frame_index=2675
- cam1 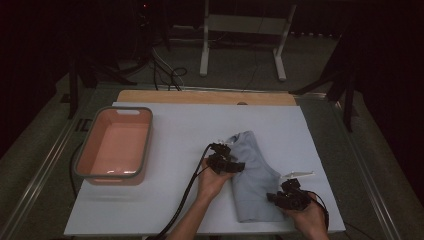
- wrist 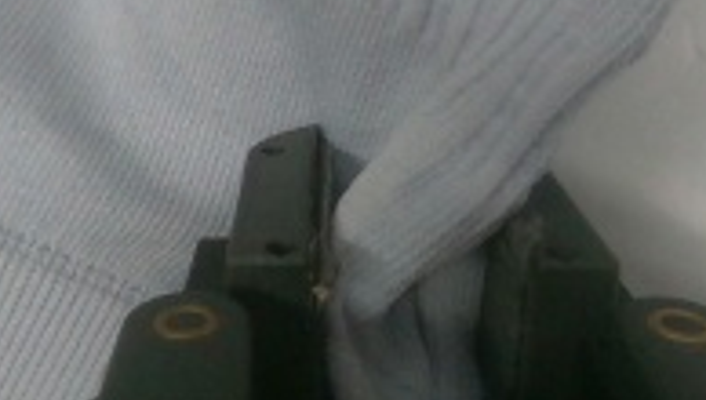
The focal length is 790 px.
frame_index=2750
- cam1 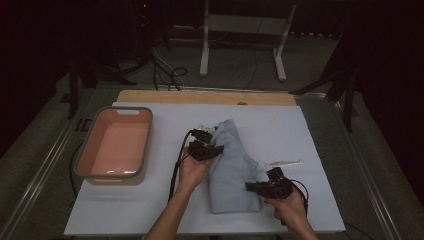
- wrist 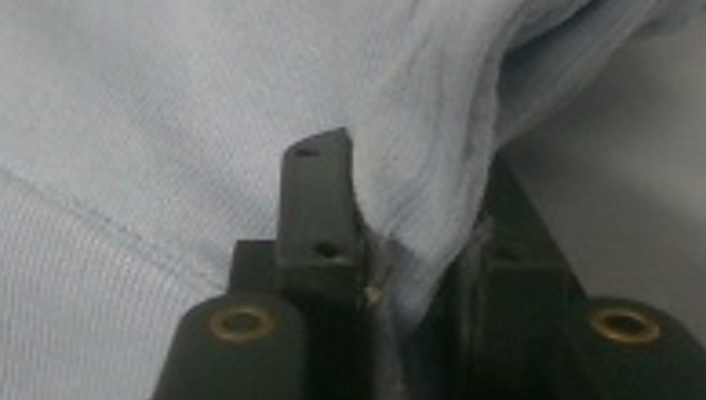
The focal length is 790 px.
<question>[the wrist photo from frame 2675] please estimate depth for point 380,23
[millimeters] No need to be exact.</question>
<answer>93 millimetres</answer>
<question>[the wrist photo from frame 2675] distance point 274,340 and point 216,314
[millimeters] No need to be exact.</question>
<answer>7 millimetres</answer>
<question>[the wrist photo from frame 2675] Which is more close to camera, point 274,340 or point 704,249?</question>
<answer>point 274,340</answer>
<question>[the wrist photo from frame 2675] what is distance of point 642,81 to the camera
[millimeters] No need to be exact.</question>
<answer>118 millimetres</answer>
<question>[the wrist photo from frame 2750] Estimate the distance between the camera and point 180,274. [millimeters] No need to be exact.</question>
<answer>112 millimetres</answer>
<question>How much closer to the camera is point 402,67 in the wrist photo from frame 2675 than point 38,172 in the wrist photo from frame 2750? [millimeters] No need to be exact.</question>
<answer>30 millimetres</answer>
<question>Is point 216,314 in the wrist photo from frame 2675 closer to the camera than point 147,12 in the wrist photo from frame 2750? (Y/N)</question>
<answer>Y</answer>
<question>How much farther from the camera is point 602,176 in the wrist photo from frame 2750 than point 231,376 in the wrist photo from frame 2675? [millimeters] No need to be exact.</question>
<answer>81 millimetres</answer>
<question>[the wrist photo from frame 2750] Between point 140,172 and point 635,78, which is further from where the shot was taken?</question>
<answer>point 635,78</answer>
